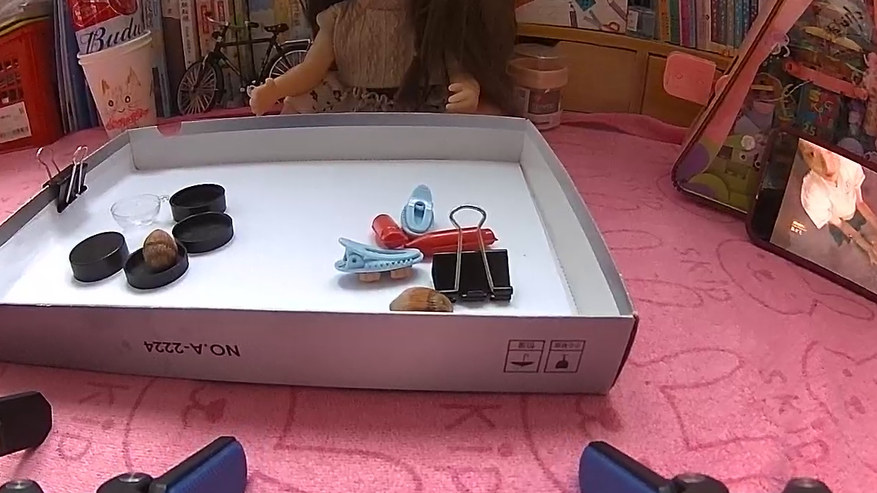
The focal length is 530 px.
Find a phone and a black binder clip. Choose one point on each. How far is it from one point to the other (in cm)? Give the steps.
Phone: pixel (862, 228), depth ≈ 23.6 cm
Black binder clip: pixel (473, 276), depth ≈ 22.4 cm
Offset across the image ≈ 25.4 cm
Depth offset = 23.6 - 22.4 = 1.2 cm
Straight-line distance = √(offset across the image² + depth offset²) = √(25.4² + 1.2²) = 25.4 cm
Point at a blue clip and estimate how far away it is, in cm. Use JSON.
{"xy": [417, 215], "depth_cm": 27.4}
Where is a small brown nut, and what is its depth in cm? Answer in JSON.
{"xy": [158, 250], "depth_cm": 22.8}
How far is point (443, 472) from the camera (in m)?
0.158
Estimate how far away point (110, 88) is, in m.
0.401
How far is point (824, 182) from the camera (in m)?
0.246
